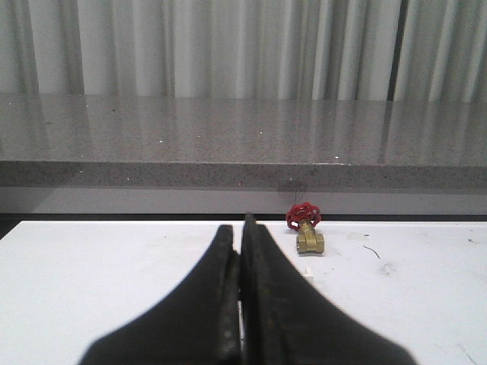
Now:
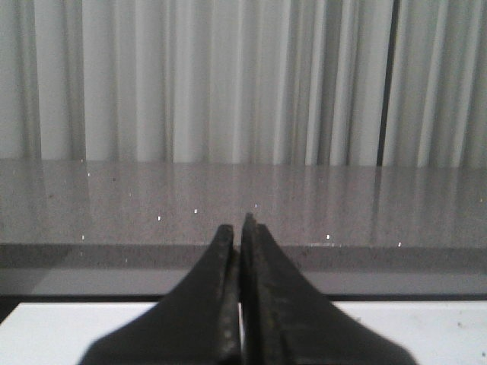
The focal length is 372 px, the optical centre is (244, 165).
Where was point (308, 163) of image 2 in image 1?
[315, 98]
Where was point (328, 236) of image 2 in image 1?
[336, 157]
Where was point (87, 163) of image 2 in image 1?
[86, 96]
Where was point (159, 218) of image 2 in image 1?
[160, 142]
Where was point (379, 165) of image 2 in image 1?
[389, 99]
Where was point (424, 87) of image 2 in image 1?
[441, 15]
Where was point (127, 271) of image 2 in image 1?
[129, 190]
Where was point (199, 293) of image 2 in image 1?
on the gripper
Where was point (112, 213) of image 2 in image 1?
[112, 137]
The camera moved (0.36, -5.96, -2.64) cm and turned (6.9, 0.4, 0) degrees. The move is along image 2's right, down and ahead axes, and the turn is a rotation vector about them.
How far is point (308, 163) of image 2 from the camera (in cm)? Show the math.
In image 1: (315, 98)
Lens distortion: small
Corrected for the turn = (315, 98) rotated by (-6.9, -0.4, 0) degrees = (311, 144)
Disparity in y = 144 − 163 = -19 px
Pixels from centre = 144 − 165 = -21 px
Depth = (focal length × move down − pixels from centre × move ahead) ÷ disparity = (372 × (-5.96) − (-21) × (-2.64)) ÷ (-19) = (-2217.12 − 55.44) ÷ (-19) = -2272.56 ÷ (-19) = 119.6 cm
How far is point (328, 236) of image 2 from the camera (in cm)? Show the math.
In image 1: (336, 157)
Lens distortion: small
Corrected for the turn = (336, 157) rotated by (-6.9, -0.4, 0) degrees = (334, 202)
Disparity in y = 202 − 236 = -34 px
Pixels from centre = 202 − 165 = 37 px
Depth = (focal length × move down − pixels from centre × move ahead) ÷ disparity = (372 × (-5.96) − 37 × (-2.64)) ÷ (-34) = (-2217.12 − (-97.68)) ÷ (-34) = -2119.44 ÷ (-34) = 62.3 cm
